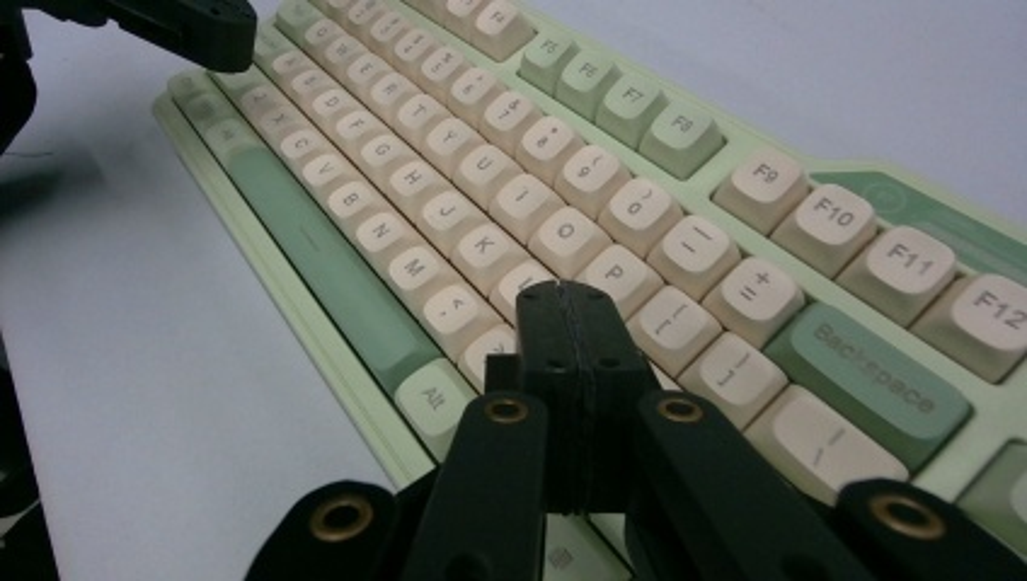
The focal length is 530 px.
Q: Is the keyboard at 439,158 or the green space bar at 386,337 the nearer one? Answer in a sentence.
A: Of the keyboard at 439,158 and the green space bar at 386,337, the shallower in depth is the green space bar.
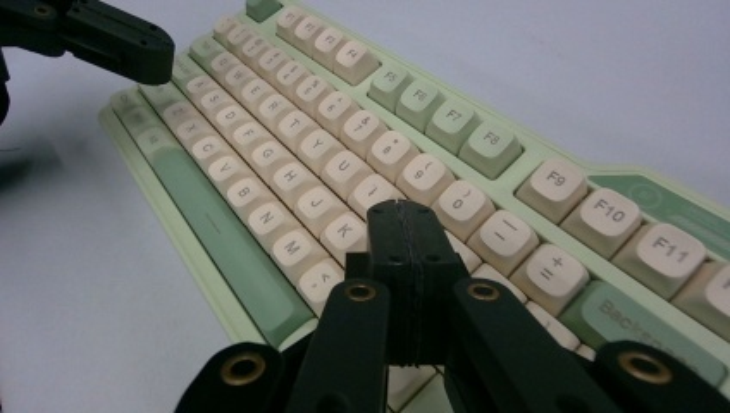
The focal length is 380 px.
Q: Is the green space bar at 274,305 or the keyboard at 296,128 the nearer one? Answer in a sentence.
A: Of the green space bar at 274,305 and the keyboard at 296,128, the shallower in depth is the green space bar.
